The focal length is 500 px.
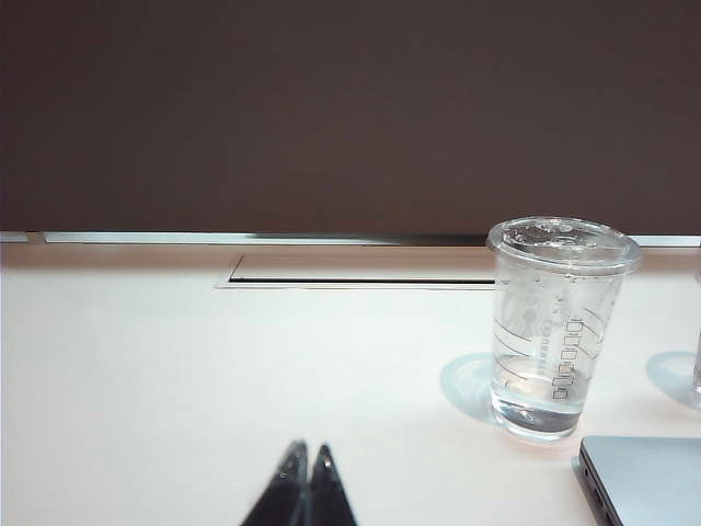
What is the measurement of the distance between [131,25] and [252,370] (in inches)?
18.51

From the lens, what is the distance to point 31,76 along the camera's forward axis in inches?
25.71

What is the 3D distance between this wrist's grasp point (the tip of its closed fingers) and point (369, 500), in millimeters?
255

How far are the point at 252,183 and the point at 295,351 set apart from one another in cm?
31.8

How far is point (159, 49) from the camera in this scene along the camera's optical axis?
2.095ft

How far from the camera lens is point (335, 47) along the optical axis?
634 mm

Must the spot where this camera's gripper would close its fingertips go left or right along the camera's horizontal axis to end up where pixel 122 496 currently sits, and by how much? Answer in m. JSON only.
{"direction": "left", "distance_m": 0.145}

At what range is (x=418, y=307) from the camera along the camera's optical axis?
57.5 centimetres

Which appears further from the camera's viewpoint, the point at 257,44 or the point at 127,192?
the point at 127,192

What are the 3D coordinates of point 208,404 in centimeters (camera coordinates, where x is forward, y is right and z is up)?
(41.2, -12.5, -11.6)

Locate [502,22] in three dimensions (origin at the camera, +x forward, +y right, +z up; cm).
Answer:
(61.8, 17.6, 29.9)

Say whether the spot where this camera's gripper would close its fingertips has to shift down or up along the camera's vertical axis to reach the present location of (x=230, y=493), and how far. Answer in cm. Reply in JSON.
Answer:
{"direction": "down", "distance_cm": 11.2}

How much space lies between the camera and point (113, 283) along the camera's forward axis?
0.641 metres

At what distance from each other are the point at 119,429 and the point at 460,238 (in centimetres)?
53.2

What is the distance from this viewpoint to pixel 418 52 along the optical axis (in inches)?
24.98

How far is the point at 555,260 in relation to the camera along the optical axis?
1.072 feet

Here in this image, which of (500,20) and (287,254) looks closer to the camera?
(500,20)

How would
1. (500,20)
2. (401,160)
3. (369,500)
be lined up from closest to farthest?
1. (369,500)
2. (500,20)
3. (401,160)

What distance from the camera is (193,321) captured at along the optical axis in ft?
1.789

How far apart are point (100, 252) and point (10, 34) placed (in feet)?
0.999

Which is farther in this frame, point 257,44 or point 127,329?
point 257,44

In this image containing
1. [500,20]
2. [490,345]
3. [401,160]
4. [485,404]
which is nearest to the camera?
[485,404]

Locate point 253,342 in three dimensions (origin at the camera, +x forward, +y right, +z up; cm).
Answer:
(50.3, -10.7, -7.9)

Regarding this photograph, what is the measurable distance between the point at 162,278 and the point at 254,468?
0.376 metres

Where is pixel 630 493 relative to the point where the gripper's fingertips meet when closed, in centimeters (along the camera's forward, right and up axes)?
(20.7, 17.3, -10.1)

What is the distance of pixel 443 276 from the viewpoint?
0.658 m

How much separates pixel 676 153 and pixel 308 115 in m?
0.509
